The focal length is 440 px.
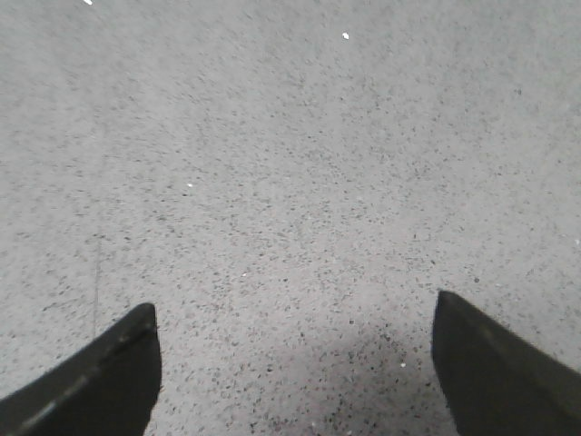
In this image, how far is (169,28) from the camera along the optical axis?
458 mm

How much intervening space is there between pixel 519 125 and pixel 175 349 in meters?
0.30

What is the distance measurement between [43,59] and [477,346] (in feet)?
1.57

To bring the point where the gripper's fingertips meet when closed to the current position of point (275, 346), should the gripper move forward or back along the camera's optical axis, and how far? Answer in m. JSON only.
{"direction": "forward", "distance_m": 0.146}

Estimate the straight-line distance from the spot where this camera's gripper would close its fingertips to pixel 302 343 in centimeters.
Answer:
15.4

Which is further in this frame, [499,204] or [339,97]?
[339,97]

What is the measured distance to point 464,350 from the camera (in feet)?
0.32

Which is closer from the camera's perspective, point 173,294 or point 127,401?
point 127,401

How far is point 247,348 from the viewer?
26.4 centimetres

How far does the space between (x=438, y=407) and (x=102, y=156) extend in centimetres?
30.0

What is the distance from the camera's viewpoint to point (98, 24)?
18.37 inches

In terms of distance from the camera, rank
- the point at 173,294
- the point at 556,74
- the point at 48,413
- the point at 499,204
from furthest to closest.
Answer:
1. the point at 556,74
2. the point at 499,204
3. the point at 173,294
4. the point at 48,413

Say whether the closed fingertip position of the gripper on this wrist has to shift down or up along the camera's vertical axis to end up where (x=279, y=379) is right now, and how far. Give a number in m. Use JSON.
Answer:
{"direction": "down", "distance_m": 0.065}

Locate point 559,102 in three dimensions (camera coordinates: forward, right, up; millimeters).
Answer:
(369, 219, 87)

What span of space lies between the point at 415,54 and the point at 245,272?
26.5cm

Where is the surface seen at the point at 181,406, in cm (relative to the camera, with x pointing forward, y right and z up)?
(24.7, -6.2, -10.9)

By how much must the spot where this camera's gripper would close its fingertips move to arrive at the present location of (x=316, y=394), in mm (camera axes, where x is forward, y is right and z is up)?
(130, 12, -71)

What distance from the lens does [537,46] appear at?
0.41 meters

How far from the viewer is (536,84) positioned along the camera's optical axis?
383 mm

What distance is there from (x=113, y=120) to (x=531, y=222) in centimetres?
33.7

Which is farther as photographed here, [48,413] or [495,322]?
[495,322]

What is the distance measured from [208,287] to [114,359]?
7.92 inches

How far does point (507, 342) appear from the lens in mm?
87

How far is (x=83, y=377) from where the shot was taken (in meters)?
0.08

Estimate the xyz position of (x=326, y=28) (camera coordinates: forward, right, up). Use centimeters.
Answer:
(44.5, 3.2, 17.9)

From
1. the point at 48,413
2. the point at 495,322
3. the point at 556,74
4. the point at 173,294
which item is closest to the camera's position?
the point at 48,413

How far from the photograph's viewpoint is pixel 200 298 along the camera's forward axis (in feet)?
0.93
